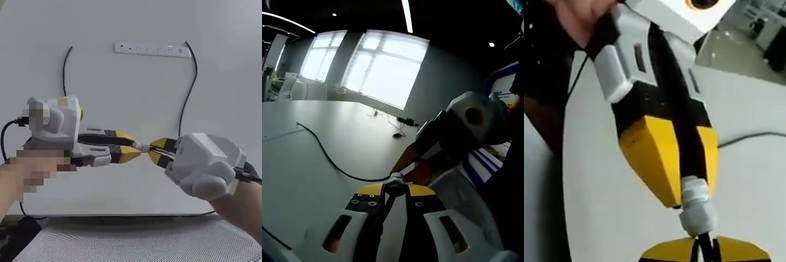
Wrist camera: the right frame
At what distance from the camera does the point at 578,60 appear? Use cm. Approximately 51.0 cm.
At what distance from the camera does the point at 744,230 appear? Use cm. Approximately 31.6 cm.
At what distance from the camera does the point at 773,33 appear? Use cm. Approximately 329.6 cm.
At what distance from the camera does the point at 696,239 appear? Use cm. Approximately 10.5 cm.
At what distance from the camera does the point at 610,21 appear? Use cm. Approximately 12.2 cm.
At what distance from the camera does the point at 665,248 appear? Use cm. Approximately 9.1 cm.
